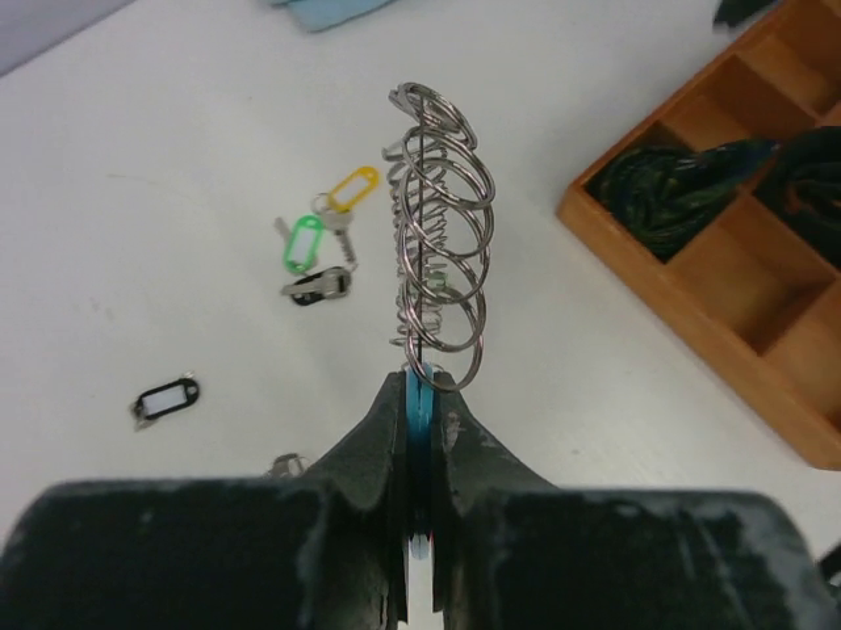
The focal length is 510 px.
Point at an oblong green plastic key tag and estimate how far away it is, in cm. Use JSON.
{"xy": [302, 248], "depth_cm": 40.4}
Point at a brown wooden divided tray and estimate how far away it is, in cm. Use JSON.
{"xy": [749, 294], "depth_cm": 38.0}
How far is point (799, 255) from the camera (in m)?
0.35
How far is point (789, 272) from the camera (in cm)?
36.8
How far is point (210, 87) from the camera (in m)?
0.45
